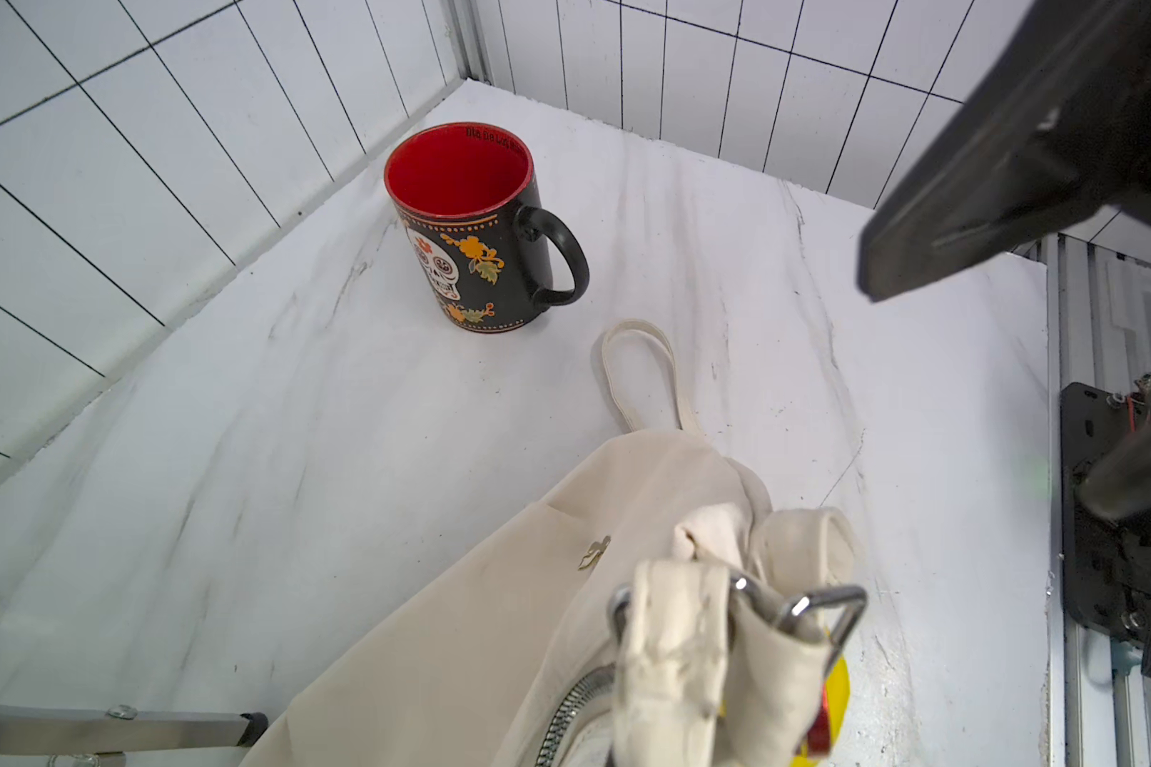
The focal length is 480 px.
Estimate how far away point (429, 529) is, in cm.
32.3
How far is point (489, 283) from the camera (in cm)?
35.7
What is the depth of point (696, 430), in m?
0.368
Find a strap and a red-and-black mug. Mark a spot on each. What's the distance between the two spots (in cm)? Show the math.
Strap: pixel (641, 326), depth ≈ 41.2 cm
Red-and-black mug: pixel (460, 171), depth ≈ 37.3 cm
Difference across the image ≈ 17.5 cm
Depth difference = 41.2 - 37.3 = 3.9 cm
Distance = √(difference across the image² + depth difference²) = √(17.5² + 3.9²) = 17.9 cm
